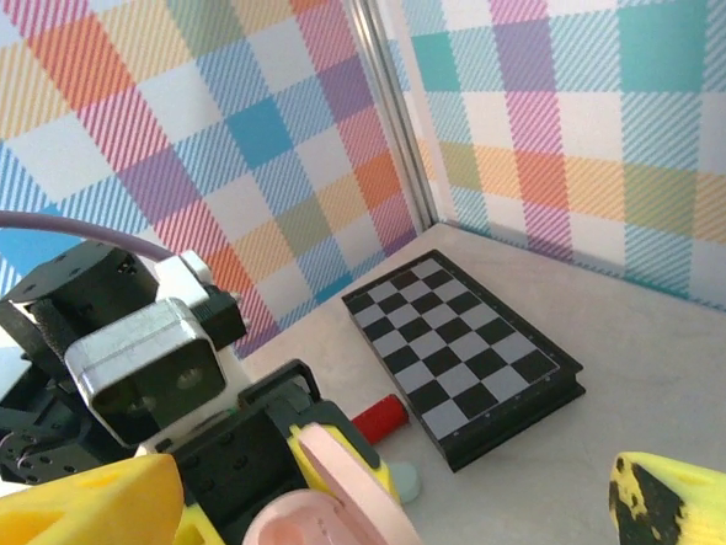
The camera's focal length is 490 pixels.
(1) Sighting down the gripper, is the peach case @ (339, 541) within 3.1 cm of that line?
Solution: No
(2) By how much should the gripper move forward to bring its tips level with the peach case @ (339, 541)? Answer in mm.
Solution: 41 mm
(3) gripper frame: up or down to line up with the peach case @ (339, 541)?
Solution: Down
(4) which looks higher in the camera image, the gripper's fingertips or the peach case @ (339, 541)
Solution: The gripper's fingertips
